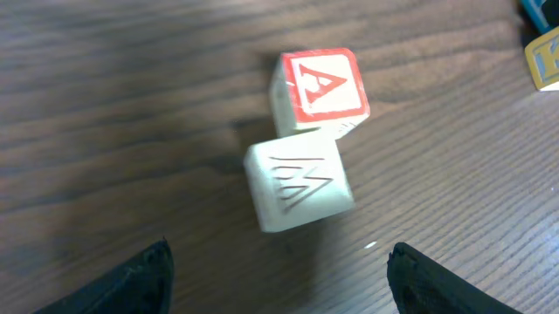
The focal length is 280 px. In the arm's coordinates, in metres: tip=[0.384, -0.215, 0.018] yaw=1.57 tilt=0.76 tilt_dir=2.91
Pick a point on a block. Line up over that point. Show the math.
Block: at (298, 181)
Where the gripper would land: (266, 253)
Error right in the picture ≈ 0.005 m
Error up in the picture ≈ 0.025 m
Picture right, in the arm's axes = (cos(yaw), sin(yaw)) = (cos(1.57), sin(1.57)) = (0.001, 1.000)
Picture up, in the arm's axes = (-sin(yaw), cos(yaw)) = (-1.000, 0.001)
Move = error right × picture right + error up × picture up = 0.005 × (0.001, 1.000) + 0.025 × (-1.000, 0.001) = (-0.025, 0.005) m
Target = tip + move = (0.384, -0.215) + (-0.025, 0.005) = (0.359, -0.210) m
Length of the move = √((-0.025)² + 0.005²) = 0.025 m
Lined up already (within 0.02 m)? 0.025 ≥ 0.02, so no
